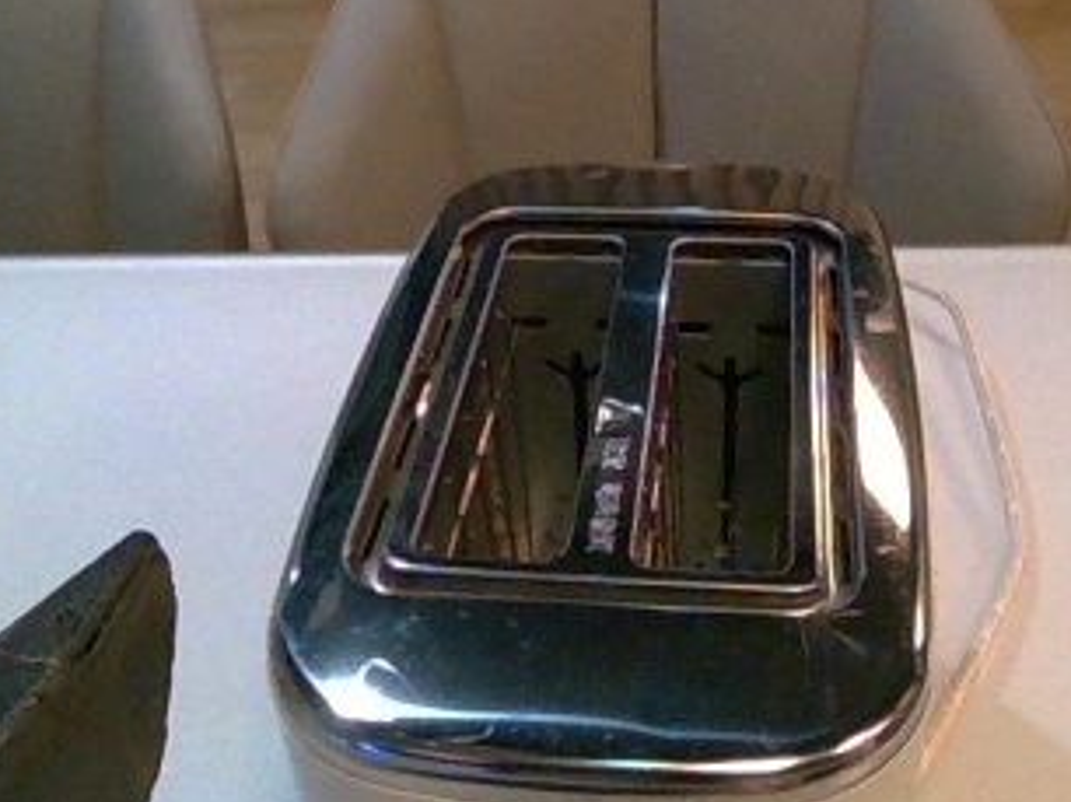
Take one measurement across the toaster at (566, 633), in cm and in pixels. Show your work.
True size ≈ 14.4 cm
Edges: (271, 633), (925, 633)
Size in the image = 925 − 271 = 654 px
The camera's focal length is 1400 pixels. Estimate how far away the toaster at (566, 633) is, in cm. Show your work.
Distance = focal length × true size ÷ size in the image = 1400 × 14.4 ÷ 654 = 30.8 cm
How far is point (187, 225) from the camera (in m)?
0.893
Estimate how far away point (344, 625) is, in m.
0.306
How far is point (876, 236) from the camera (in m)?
0.444
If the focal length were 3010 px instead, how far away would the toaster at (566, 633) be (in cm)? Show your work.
Distance = focal length × true size ÷ size in the image = 3010 × 14.4 ÷ 654 = 66.3 cm
